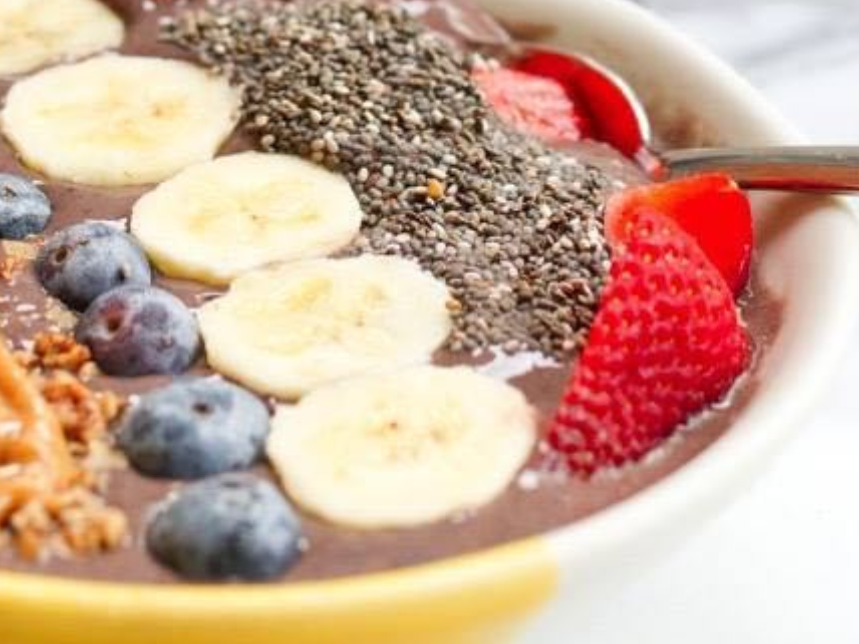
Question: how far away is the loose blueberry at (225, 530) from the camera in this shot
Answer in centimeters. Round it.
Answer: 40

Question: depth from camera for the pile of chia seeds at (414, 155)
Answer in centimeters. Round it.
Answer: 46

